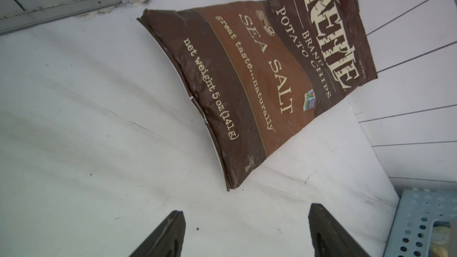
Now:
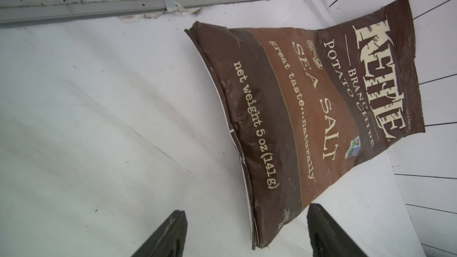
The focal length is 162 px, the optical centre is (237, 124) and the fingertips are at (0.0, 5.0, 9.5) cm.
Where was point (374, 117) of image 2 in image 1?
[330, 72]
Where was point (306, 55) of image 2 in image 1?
[255, 25]
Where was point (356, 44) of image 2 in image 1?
[305, 7]
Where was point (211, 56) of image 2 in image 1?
[163, 38]
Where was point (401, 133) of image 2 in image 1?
[356, 82]
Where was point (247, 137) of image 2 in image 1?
[206, 101]
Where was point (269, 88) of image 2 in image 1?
[218, 57]
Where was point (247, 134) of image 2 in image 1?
[206, 99]
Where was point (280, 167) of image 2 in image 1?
[237, 121]
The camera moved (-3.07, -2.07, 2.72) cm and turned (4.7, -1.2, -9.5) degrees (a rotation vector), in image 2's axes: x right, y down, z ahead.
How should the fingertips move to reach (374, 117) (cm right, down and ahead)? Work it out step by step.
In image 1: (330, 72)
Lens distortion: small
With the camera's turn undone = (330, 72) rotated by (-4.7, 1.2, 9.5) degrees = (339, 102)
Disparity in x = 339 - 374 = -35 px
Pixels from centre = 339 - 237 = 102 px
Depth = (focal length × move right - pixels from centre × move ahead) / disparity = (162 × (-3.07) - 102 × 2.72) / (-35) = (-497.34 - 277.44) / (-35) = -774.78 / (-35) = 22.1 cm
Right of the camera = (x - centre x) × depth / focal length = (374 - 237) × 22.1 / 162 = 18.7 cm
Down from the camera = (y - centre y) × depth / focal length = (117 - 124) × 22.1 / 162 = -1.0 cm
From the fingertips = (right, down, depth) - fingertips = (18.7, -1.0, 22.1) - (0.0, 5.0, 9.5) = (18.7, -6.0, 12.6) cm
Between the fingers? no
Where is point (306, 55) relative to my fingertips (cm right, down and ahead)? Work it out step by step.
In image 1: (255, 25)
Lens distortion: small
With the camera's turn undone = (255, 25) rotated by (-4.7, 1.2, 9.5) degrees = (272, 46)
Disparity in x = 272 - 306 = -34 px
Pixels from centre = 272 - 237 = 35 px
Depth = (focal length × move right - pixels from centre × move ahead) / disparity = (162 × (-3.07) - 35 × 2.72) / (-34) = (-497.34 - 95.2) / (-34) = -592.54 / (-34) = 17.4 cm
Right of the camera ≈ 7.4 cm
Down from the camera ≈ -6.9 cm
From the fingertips = (right, down, depth) - fingertips = (7.4, -6.9, 17.4) - (0.0, 5.0, 9.5) = (7.4, -11.9, 7.9) cm
Between the fingers? no
